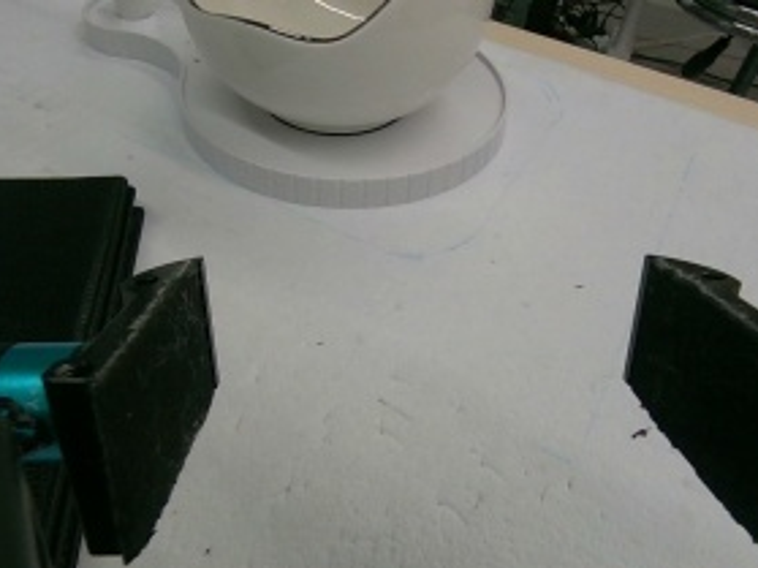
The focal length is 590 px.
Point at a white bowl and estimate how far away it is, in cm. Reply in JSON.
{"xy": [340, 63], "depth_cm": 22.1}
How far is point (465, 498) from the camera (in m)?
0.179
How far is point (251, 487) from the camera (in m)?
0.177
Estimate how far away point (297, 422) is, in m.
0.192
